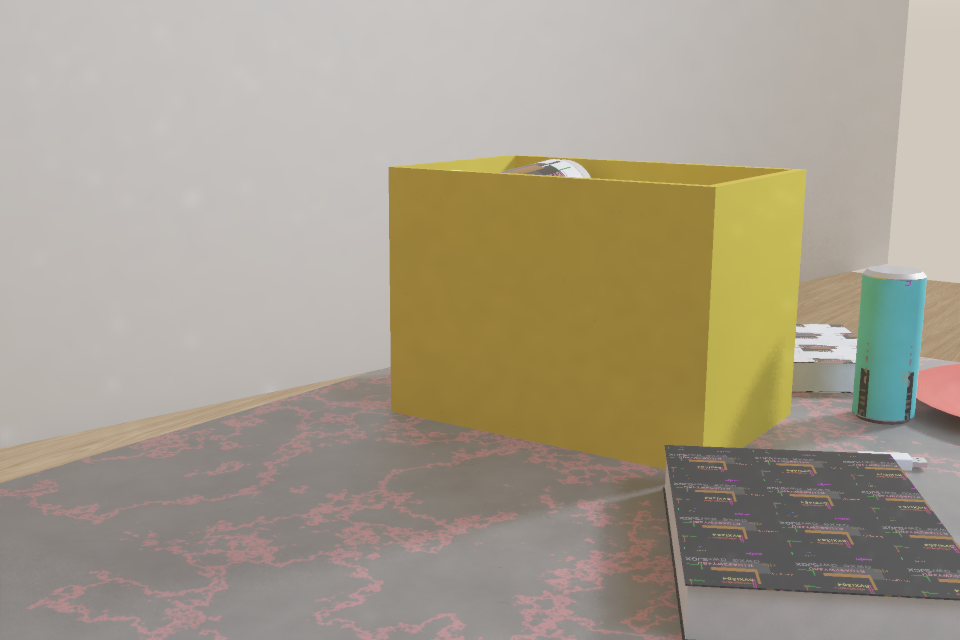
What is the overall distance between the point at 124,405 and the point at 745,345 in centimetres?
242.4

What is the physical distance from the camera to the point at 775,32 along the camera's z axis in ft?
15.591

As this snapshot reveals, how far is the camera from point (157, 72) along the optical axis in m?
2.940

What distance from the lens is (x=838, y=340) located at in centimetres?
118.2

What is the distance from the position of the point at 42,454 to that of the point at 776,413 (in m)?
2.238

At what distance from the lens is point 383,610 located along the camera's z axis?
645mm

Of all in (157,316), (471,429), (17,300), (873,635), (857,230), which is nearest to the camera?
(873,635)

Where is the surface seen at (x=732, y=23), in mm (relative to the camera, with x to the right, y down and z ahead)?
(1010, -1187, 4545)

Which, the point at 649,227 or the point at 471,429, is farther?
the point at 471,429

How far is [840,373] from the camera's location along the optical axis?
109.4cm

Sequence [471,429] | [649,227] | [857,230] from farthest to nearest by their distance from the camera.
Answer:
[857,230], [471,429], [649,227]

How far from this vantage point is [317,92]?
3.278 m

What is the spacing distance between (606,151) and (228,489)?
3.469 m

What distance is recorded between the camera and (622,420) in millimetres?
893

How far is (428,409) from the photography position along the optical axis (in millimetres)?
1002

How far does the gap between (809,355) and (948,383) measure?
131 mm

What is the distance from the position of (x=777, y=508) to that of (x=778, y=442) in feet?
0.804

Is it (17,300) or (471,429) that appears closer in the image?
(471,429)

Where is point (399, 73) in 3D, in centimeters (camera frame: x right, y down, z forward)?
(-24.6, -75.2, 346.6)

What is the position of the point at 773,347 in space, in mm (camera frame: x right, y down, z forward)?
(249, 23, 965)

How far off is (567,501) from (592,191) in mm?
238

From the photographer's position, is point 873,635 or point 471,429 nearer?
point 873,635

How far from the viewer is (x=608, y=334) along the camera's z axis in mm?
887
